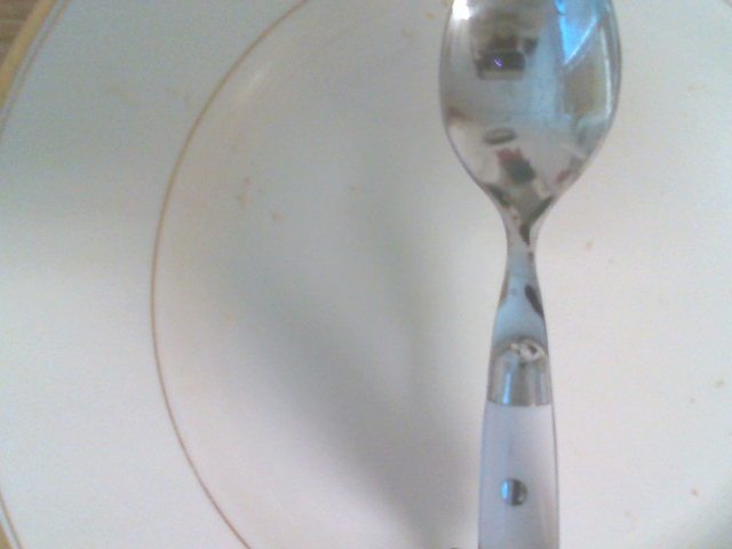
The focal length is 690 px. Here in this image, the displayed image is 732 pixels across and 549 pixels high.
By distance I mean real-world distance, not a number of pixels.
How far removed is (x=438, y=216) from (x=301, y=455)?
66 mm

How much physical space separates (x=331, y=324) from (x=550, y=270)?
0.180 feet

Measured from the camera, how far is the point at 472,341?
16.8cm

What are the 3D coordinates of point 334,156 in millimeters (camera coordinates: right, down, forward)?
(-8, -27, 168)

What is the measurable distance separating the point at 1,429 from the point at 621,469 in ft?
0.450

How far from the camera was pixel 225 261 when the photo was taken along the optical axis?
16.6 cm

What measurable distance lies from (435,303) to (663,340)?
5.5cm

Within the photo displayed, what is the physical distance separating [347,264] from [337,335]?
0.057 feet

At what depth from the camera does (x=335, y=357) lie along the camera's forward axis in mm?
168

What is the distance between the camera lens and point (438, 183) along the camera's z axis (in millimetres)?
168

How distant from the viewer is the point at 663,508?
165mm

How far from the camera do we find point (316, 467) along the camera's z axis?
16.6 centimetres

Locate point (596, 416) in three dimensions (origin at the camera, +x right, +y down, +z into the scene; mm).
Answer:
(55, 36, 166)

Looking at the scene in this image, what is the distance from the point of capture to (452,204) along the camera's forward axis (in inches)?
6.60

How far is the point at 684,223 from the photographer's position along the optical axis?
0.553 ft

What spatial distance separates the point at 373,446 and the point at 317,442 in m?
0.013

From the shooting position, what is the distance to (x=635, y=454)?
0.166 metres

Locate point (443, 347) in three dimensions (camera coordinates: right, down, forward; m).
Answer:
(0.018, 0.019, 0.168)
